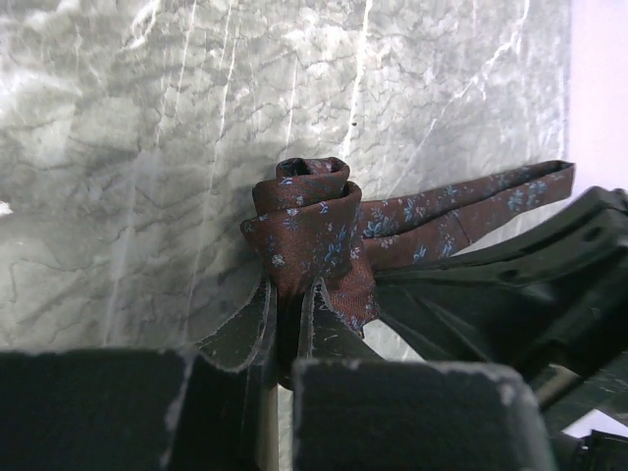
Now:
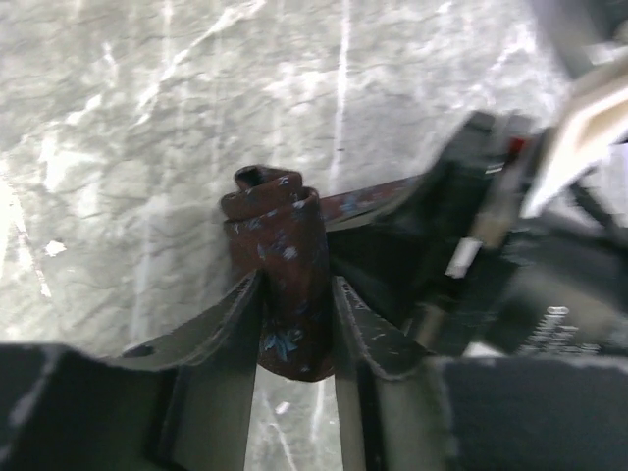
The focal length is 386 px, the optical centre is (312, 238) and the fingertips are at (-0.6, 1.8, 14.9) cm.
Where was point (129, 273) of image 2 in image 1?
[103, 251]
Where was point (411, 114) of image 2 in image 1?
[421, 96]
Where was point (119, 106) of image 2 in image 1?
[106, 17]
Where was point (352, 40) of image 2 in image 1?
[376, 0]
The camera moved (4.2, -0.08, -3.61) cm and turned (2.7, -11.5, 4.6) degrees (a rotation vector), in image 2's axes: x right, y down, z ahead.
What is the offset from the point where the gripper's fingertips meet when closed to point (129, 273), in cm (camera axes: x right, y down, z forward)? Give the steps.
Match in image 1: (103, 251)
Lens distortion: small
Corrected for the turn = (103, 251) rotated by (-2.7, 11.5, -4.6) degrees = (196, 280)
Disparity in x = 196 - 129 = 67 px
Pixels from centre = 196 - 312 = -116 px
Depth = (focal length * move right - pixels from centre * move ahead) / disparity = (386 * 4.2 - (-116) * (-3.61)) / 67 = (1621.2 - 418.76) / 67 = 1202.44 / 67 = 17.9 cm
Right of the camera = (x - centre x) * depth / focal length = (129 - 312) * 17.9 / 386 = -8.5 cm
Down from the camera = (y - centre y) * depth / focal length = (273 - 238) * 17.9 / 386 = 1.6 cm
From the fingertips = (right, down, depth) - fingertips = (-8.5, 1.6, 17.9) - (-0.6, 1.8, 14.9) = (-7.9, -0.2, 3.0) cm
Between the fingers? no
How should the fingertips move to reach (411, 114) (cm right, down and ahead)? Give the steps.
Match in image 1: (421, 96)
Lens distortion: small
Corrected for the turn = (421, 96) rotated by (-2.7, 11.5, -4.6) degrees = (496, 94)
Disparity in x = 496 - 411 = 85 px
Pixels from centre = 496 - 312 = 184 px
Depth = (focal length * move right - pixels from centre * move ahead) / disparity = (386 * 4.2 - 184 * (-3.61)) / 85 = (1621.2 - (-664.24)) / 85 = 2285.44 / 85 = 26.9 cm
Right of the camera = (x - centre x) * depth / focal length = (411 - 312) * 26.9 / 386 = 6.9 cm
Down from the camera = (y - centre y) * depth / focal length = (114 - 238) * 26.9 / 386 = -8.6 cm
From the fingertips = (right, down, depth) - fingertips = (6.9, -8.6, 26.9) - (-0.6, 1.8, 14.9) = (7.5, -10.4, 12.0) cm
Between the fingers? no
